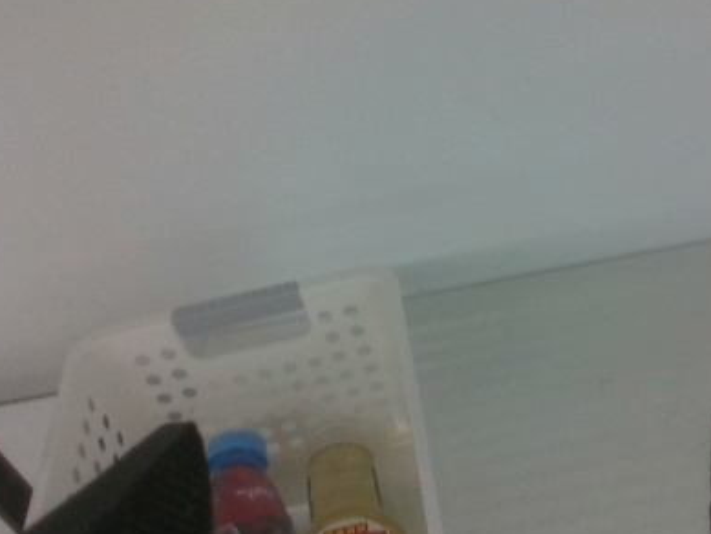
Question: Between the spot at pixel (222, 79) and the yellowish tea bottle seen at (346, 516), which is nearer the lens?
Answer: yellowish tea bottle seen at (346, 516)

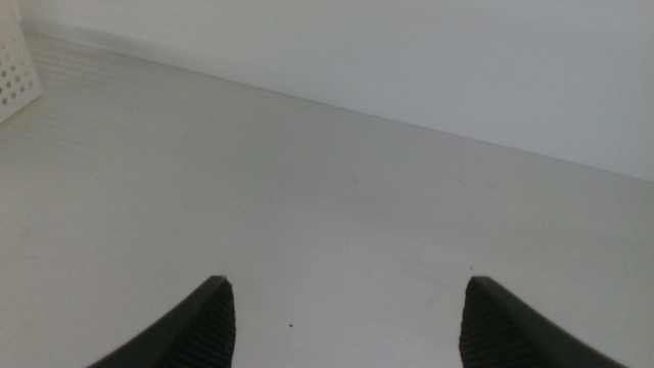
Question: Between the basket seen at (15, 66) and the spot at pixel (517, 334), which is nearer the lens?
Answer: spot at pixel (517, 334)

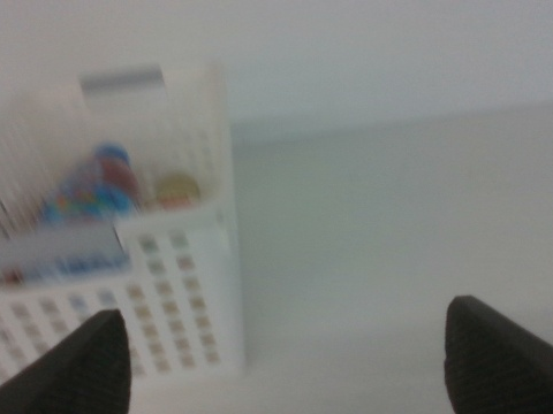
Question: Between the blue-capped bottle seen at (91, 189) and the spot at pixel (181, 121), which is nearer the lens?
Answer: blue-capped bottle seen at (91, 189)

